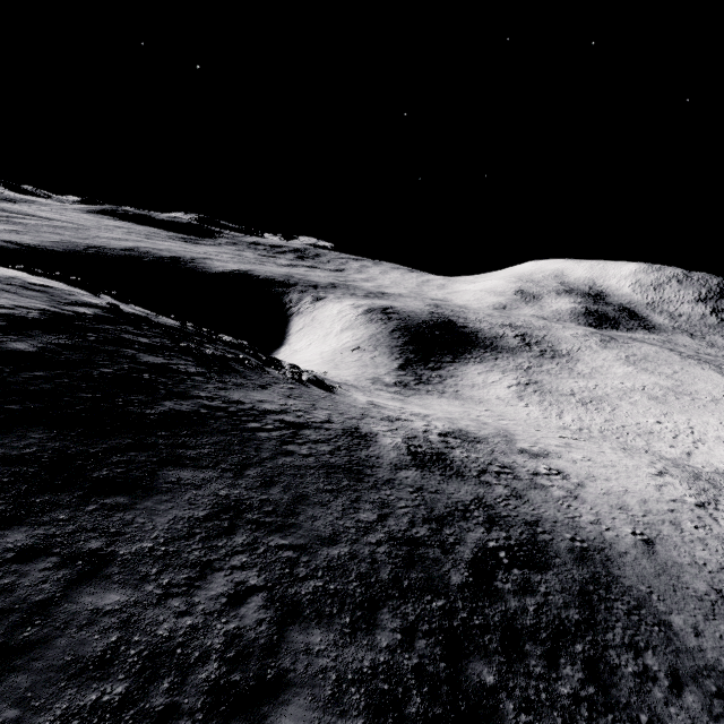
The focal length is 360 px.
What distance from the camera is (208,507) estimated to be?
33.1 feet

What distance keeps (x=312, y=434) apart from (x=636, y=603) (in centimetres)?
1355

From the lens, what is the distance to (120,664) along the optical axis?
6160mm

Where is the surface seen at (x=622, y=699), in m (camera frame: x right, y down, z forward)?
(6.56, 8.49, 9.10)

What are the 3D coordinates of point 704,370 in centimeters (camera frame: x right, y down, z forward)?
(6765, 168, 7156)

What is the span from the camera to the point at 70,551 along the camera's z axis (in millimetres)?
7559

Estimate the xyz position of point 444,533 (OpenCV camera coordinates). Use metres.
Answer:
(2.96, 6.19, 13.07)

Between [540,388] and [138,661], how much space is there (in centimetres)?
6371

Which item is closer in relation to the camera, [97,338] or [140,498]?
[140,498]

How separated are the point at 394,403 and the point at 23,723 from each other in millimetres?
30887

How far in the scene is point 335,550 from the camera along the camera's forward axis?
10414 mm

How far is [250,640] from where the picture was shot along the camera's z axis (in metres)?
7.29

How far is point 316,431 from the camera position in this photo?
56.0 ft

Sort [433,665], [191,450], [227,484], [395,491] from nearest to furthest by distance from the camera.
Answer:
[433,665], [227,484], [191,450], [395,491]

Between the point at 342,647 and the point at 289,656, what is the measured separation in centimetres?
122

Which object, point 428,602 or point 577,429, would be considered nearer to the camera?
point 428,602

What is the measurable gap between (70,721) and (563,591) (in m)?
13.3

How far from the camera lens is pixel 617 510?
19.0m

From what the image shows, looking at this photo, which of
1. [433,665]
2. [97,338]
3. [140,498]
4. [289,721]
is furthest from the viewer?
[97,338]

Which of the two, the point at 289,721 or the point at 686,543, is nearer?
the point at 289,721

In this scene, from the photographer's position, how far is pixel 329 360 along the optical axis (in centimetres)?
6538

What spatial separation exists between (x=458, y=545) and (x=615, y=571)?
6.95 metres

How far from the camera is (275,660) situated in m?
7.14
